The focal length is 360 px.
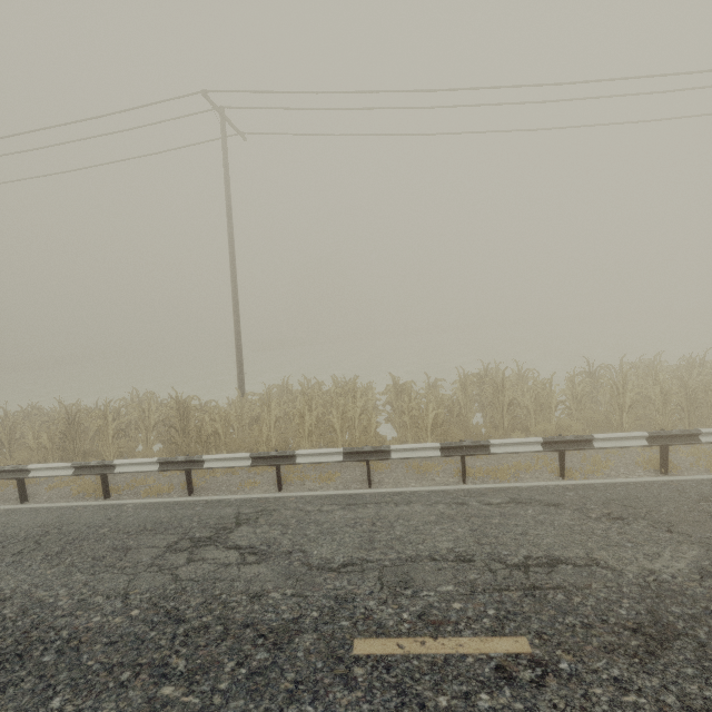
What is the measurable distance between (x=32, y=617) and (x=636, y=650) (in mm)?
6794

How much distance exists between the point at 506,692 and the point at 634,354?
99.9 ft

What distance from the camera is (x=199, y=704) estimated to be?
10.6ft

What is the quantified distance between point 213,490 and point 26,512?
371 centimetres

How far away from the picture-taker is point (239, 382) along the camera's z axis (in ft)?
46.0

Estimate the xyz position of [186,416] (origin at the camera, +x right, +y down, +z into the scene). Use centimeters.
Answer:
(-488, 174, 1023)

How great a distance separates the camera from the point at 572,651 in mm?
3455

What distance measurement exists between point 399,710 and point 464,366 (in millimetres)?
25520

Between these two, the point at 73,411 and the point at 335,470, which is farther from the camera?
the point at 73,411

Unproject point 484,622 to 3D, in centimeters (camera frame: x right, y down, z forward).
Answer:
(139, 288, 385)

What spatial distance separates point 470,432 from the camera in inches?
420

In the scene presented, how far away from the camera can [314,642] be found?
12.4ft

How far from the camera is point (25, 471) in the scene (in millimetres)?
7984

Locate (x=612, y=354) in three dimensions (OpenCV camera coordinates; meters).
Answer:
(19.74, -0.13, 27.41)

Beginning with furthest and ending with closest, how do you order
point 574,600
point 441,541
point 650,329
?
point 650,329, point 441,541, point 574,600

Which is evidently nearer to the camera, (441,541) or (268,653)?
(268,653)

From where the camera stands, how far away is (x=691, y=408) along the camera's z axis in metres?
9.09

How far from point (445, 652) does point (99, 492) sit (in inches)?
331

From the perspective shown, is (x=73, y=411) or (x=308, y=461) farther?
(x=73, y=411)

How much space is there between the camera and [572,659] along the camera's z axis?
338cm

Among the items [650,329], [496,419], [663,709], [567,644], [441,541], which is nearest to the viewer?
[663,709]
